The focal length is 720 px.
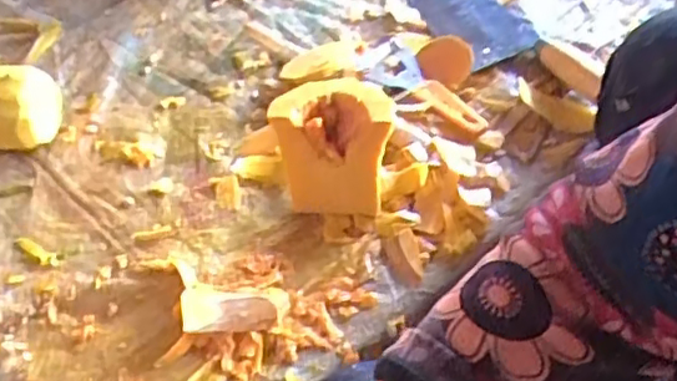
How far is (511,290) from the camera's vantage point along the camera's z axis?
30.6cm

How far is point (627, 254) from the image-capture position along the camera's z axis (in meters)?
0.289

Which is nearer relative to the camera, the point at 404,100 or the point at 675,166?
the point at 675,166

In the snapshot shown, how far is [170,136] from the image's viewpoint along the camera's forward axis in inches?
27.57

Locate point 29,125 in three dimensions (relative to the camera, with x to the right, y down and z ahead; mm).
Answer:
(-287, -61, 659)

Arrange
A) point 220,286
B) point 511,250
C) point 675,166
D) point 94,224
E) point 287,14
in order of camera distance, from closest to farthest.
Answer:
point 675,166
point 511,250
point 220,286
point 94,224
point 287,14

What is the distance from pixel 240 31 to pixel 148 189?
23.5 centimetres

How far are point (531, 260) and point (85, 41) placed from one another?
25.44 inches

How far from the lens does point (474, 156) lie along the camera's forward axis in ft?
2.154

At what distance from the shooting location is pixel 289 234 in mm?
621

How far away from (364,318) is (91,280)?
22.9cm

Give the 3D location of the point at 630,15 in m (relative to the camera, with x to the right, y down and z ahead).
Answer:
(0.302, -0.182, 0.768)

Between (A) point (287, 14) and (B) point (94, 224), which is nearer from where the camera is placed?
(B) point (94, 224)

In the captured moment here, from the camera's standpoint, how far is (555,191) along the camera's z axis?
12.78 inches

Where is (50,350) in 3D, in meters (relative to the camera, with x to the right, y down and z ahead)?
(-0.227, 0.126, 0.558)

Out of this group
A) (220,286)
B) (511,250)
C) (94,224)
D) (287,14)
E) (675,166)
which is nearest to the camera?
(675,166)

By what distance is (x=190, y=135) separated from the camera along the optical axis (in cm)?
70.4

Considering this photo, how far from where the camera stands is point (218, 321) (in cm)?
54.5

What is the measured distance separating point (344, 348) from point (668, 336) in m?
0.291

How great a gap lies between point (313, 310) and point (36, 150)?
1.059 ft

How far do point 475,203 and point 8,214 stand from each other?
1.383 feet

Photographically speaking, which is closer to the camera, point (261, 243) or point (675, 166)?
point (675, 166)

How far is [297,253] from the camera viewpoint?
60.9cm
